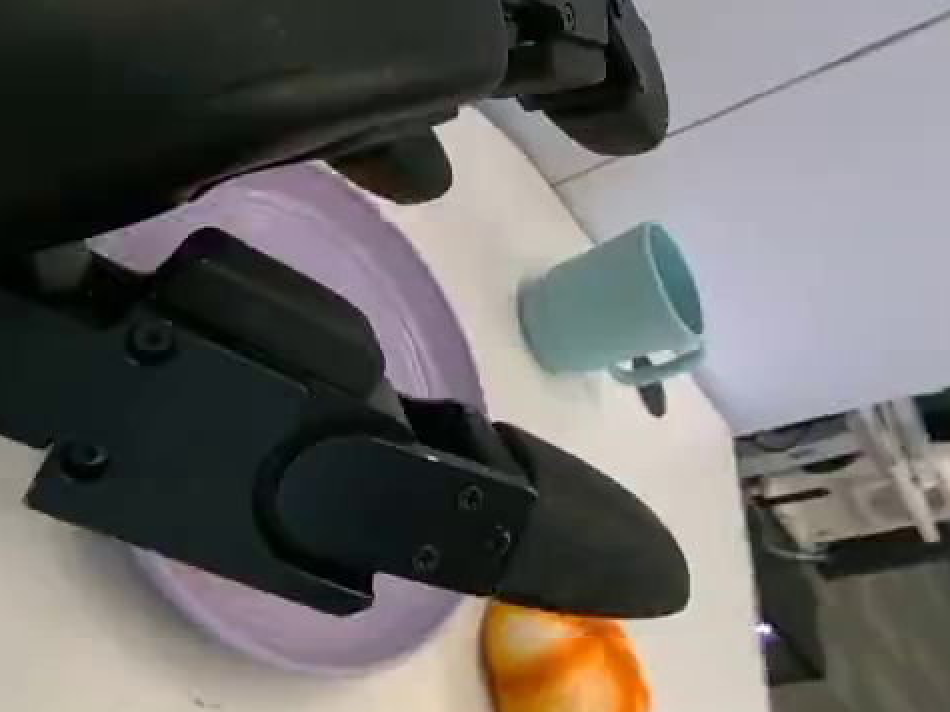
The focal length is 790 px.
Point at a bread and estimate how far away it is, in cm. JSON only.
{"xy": [559, 695], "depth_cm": 33.7}
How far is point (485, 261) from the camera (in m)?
0.506
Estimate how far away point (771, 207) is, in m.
0.614
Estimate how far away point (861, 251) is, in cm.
63.0
